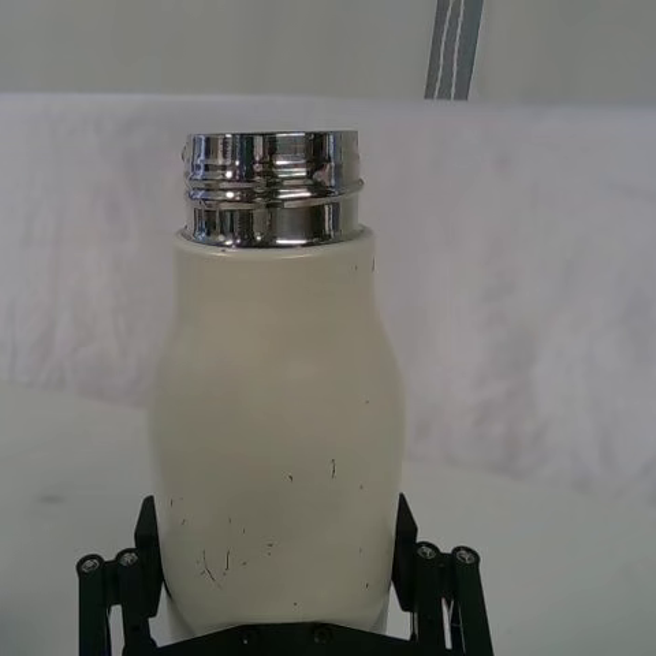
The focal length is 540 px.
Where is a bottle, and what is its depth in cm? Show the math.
Location: (278, 413)
Endpoints: (270, 133), (281, 620)
Apparent size = √((281 − 270)² + (620 − 133)²) = 487 px
Physical size ≈ 11.2 cm
Depth = focal length × physical size ÷ apparent size = 540 × 11.2 ÷ 487 = 12.4 cm
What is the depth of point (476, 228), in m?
0.475
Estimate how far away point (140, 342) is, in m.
0.601
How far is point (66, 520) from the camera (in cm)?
38.3
